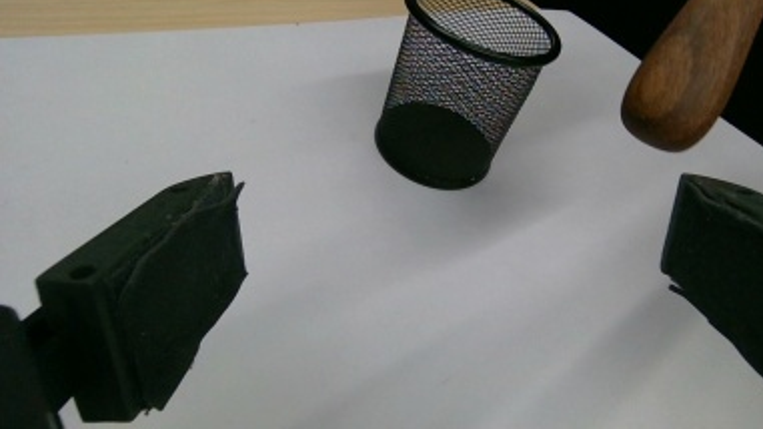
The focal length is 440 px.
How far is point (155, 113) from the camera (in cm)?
25.2
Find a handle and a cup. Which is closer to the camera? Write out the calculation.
Handle: pixel (681, 83), depth ≈ 13.4 cm
Cup: pixel (443, 131), depth ≈ 24.8 cm
Comparison: 13.4 < 24.8
Closer to the camera: handle
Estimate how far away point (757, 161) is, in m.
0.44
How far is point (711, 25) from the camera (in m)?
0.14
